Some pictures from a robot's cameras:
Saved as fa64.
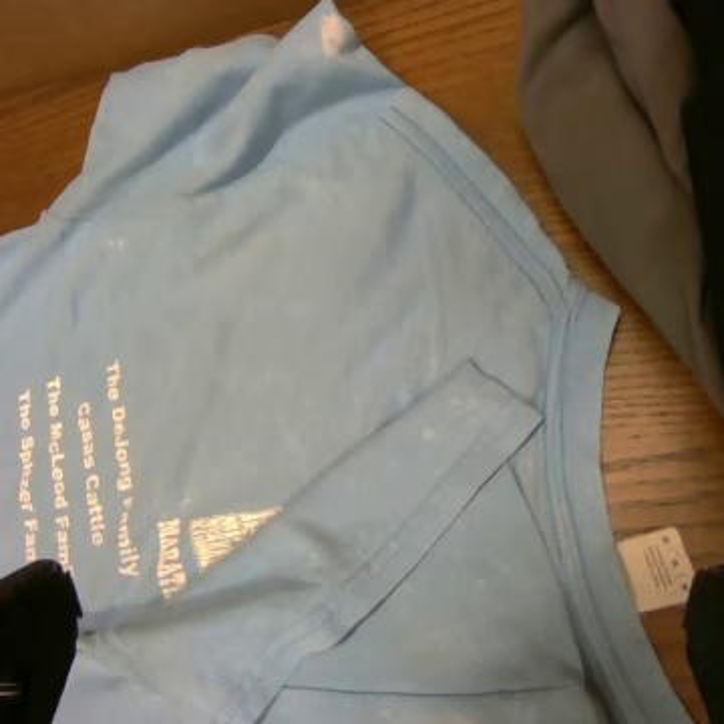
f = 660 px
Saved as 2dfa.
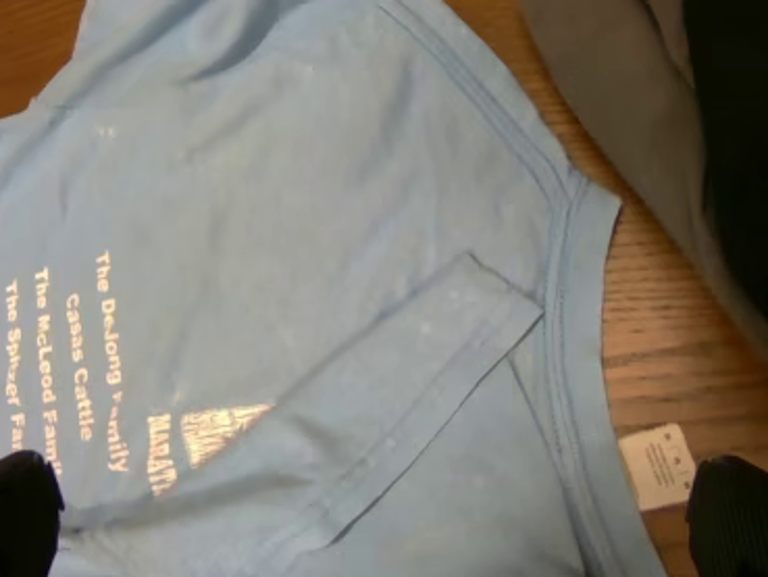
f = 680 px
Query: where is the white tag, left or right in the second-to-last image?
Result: right
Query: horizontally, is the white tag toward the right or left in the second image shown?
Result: right
